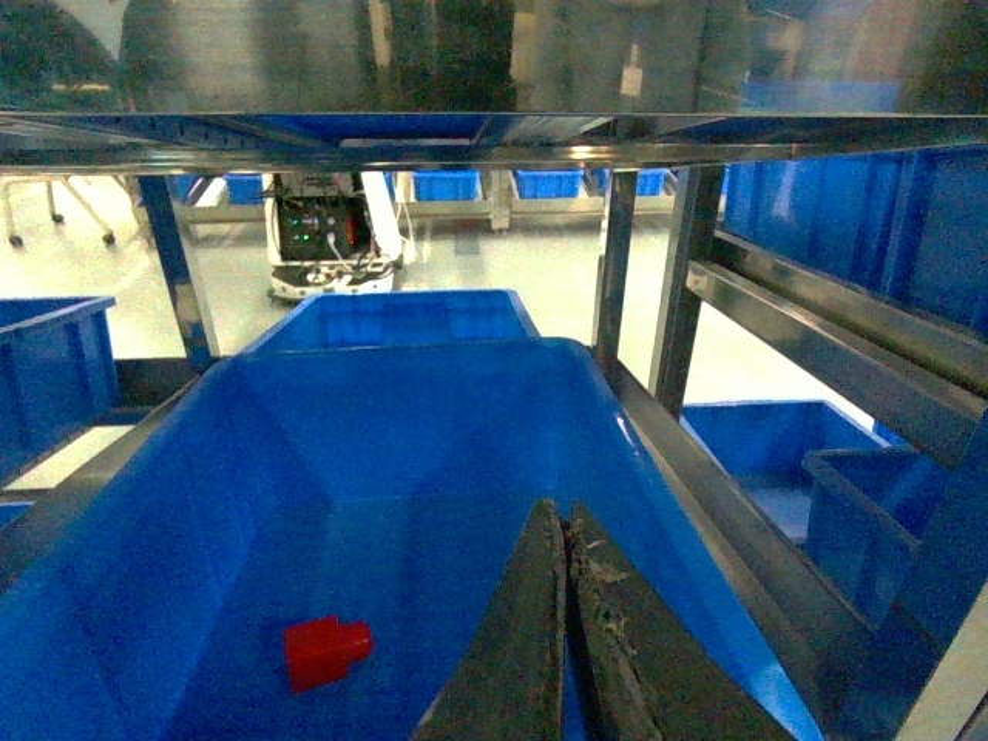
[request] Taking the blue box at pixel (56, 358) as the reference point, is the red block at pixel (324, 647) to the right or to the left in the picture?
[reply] right
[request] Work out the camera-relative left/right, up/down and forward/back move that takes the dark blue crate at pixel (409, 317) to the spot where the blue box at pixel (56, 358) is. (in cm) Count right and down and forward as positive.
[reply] -45.9, +7.8, -19.0
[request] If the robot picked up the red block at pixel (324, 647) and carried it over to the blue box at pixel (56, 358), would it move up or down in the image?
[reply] up
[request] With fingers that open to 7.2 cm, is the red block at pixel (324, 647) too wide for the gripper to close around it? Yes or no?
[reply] no
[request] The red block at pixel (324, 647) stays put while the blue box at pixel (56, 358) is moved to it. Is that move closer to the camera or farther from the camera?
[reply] closer
